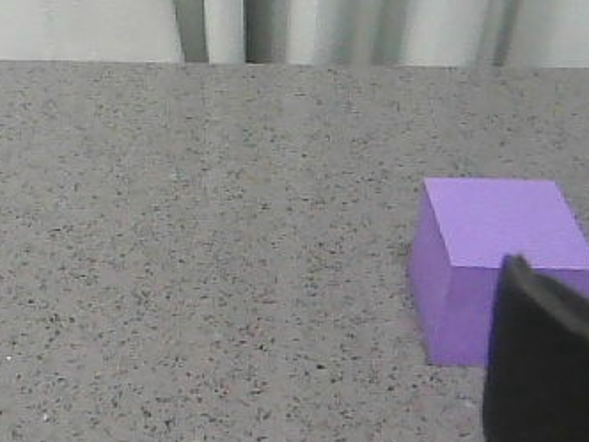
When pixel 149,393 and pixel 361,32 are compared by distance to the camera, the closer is pixel 149,393.
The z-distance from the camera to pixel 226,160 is 513 mm.
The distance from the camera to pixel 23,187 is 481 mm.
